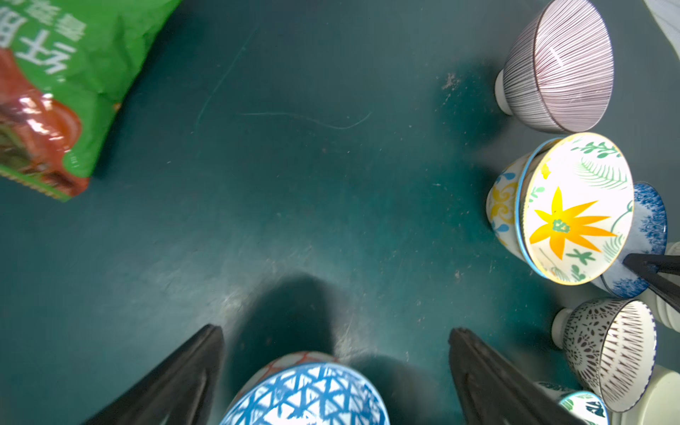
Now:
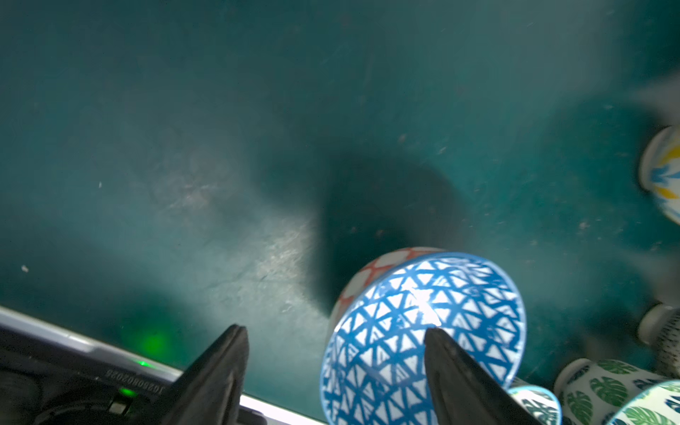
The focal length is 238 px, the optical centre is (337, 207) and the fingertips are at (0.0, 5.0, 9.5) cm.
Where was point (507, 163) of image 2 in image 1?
[368, 249]
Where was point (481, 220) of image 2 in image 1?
[362, 300]
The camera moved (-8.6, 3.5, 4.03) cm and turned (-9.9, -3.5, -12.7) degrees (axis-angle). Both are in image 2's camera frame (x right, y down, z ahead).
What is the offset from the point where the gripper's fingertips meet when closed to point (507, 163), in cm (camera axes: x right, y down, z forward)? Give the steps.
In image 1: (368, 249)
Lens distortion: small
Corrected for the turn = (368, 249) rotated by (9.9, 3.5, 12.7) degrees = (377, 215)
Parallax in x = 377 − 507 = -130 px
Pixels from centre = 377 − 337 = 40 px
Depth = (focal length × move right − pixels from centre × move ahead) / parallax = (238 × (-8.6) − 40 × 4.03) / (-130) = (-2046.8 − 161.2) / (-130) = -2208 / (-130) = 17.0 cm
Right of the camera ≈ 12.1 cm
Down from the camera ≈ -2.9 cm
Offset = (right, down, depth) − fingertips = (12.1, -2.9, 17.0) − (0.0, 5.0, 9.5) = (12.1, -7.9, 7.5) cm
Between the fingers? no
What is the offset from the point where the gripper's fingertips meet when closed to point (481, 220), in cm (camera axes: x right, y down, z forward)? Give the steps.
In image 1: (362, 300)
Lens distortion: small
Corrected for the turn = (362, 300) rotated by (9.9, 3.5, 12.7) degrees = (359, 260)
Parallax in x = 359 − 481 = -122 px
Pixels from centre = 359 − 337 = 22 px
Depth = (focal length × move right − pixels from centre × move ahead) / parallax = (238 × (-8.6) − 22 × 4.03) / (-122) = (-2046.8 − 88.66) / (-122) = -2135.46 / (-122) = 17.5 cm
Right of the camera = (x − centre x) × depth / focal length = (481 − 337) × 17.5 / 238 = 10.6 cm
Down from the camera = (y − centre y) × depth / focal length = (220 − 207) × 17.5 / 238 = 1.0 cm
Offset = (right, down, depth) − fingertips = (10.6, 1.0, 17.5) − (0.0, 5.0, 9.5) = (10.6, -4.0, 8.0) cm
Between the fingers? no
